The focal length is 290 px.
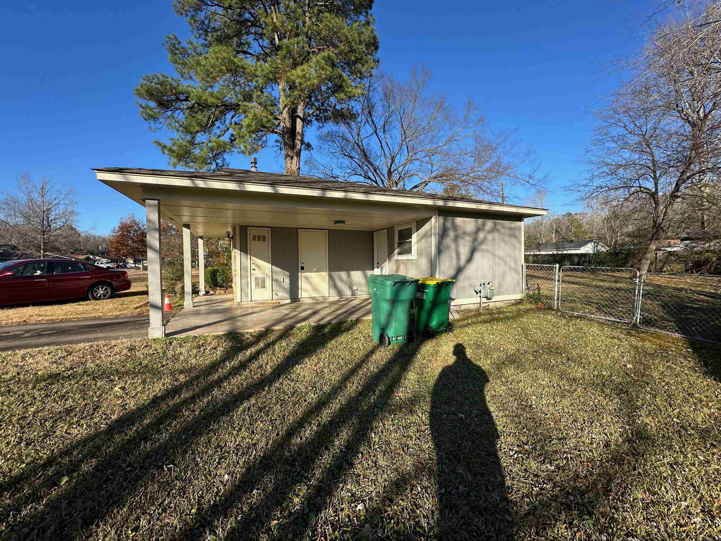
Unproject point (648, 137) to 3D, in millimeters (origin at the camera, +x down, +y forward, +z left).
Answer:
(-5400, 11945, -11681)

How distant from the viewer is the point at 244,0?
36.0 feet

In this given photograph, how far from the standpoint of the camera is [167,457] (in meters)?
2.17

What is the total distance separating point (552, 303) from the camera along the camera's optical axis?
7.48 metres

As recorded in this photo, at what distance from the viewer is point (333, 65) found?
34.6 ft

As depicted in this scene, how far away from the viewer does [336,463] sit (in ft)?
6.93

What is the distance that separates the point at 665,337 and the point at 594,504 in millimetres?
4722

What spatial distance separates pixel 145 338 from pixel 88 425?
244 cm

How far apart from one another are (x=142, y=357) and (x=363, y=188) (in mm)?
4655

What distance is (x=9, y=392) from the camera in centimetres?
301

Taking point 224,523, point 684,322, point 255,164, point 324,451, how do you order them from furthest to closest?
point 255,164 > point 684,322 > point 324,451 > point 224,523

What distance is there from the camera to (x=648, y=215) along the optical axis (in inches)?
587

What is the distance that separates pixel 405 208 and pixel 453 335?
279cm

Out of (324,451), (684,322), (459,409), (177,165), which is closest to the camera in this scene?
(324,451)

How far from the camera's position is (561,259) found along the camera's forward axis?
2556 centimetres

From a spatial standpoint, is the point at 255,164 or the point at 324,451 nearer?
the point at 324,451

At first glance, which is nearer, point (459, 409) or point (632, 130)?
point (459, 409)

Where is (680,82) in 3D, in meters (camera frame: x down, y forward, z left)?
(-2.46, 3.85, -4.19)

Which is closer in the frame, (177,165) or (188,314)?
(188,314)

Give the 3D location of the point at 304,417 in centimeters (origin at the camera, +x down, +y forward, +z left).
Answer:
(135, 270, 51)

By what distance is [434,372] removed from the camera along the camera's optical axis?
3.71 m

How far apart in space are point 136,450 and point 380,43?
15.4m

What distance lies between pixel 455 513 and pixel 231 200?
5097 mm
